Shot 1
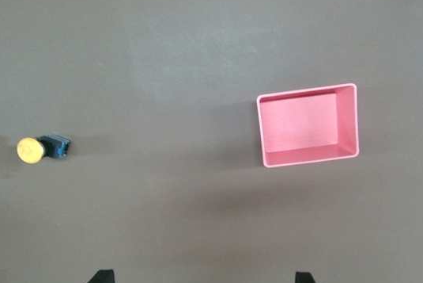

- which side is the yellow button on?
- left
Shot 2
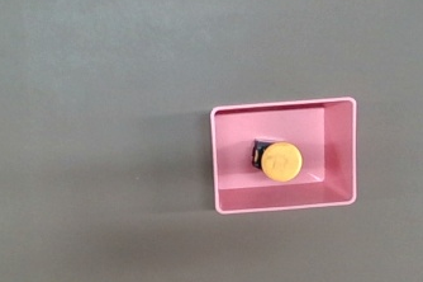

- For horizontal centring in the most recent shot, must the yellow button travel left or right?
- left
